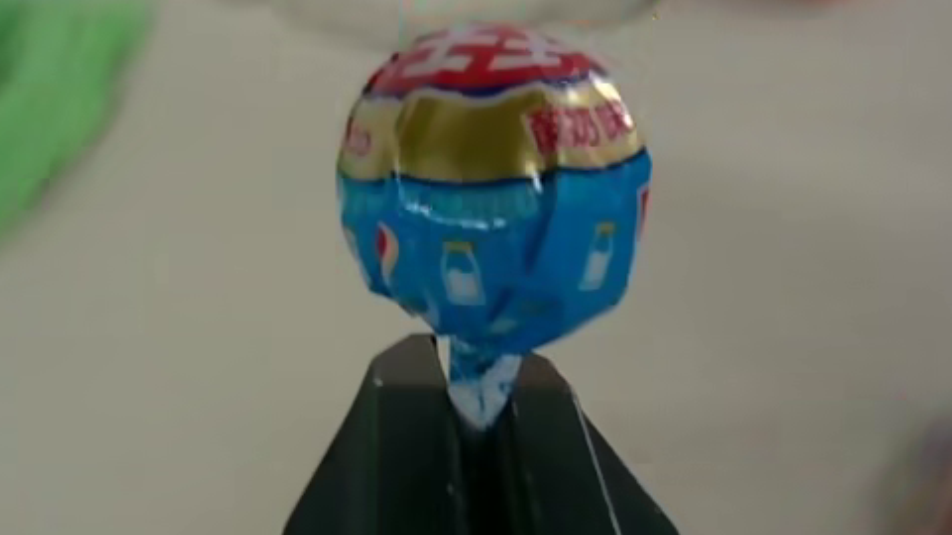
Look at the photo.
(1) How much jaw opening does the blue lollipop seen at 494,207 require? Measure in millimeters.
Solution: 28
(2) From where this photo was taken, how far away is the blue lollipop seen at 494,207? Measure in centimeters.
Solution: 6.5
